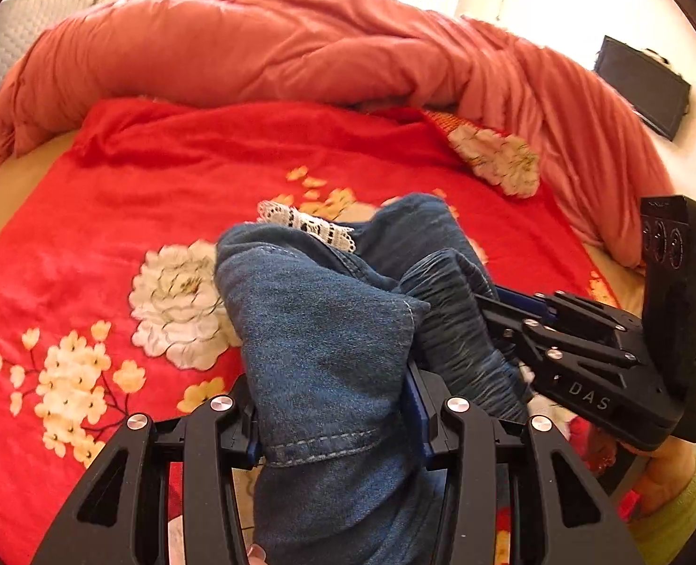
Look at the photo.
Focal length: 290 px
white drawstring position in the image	white drawstring not visible
farther-by the spot at (524, 116) vs the spot at (214, 182) (cm)	14
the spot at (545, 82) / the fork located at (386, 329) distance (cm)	not visible
